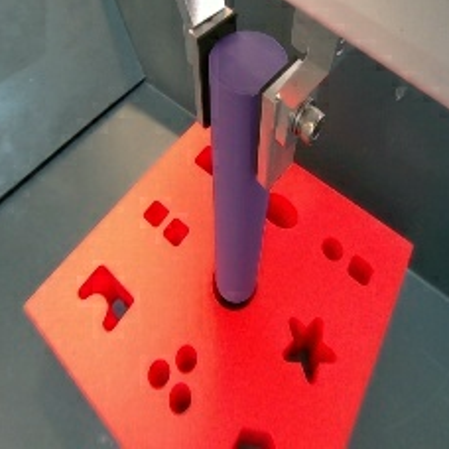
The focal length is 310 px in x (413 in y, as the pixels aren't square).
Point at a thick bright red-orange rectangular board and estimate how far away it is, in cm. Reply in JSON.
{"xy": [154, 353], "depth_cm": 21.9}
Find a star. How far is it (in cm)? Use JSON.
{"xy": [306, 347], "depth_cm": 25.2}
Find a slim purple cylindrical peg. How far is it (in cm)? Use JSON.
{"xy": [243, 64], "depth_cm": 12.7}
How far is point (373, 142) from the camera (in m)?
0.285
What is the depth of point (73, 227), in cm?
32.9
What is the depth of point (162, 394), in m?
0.206
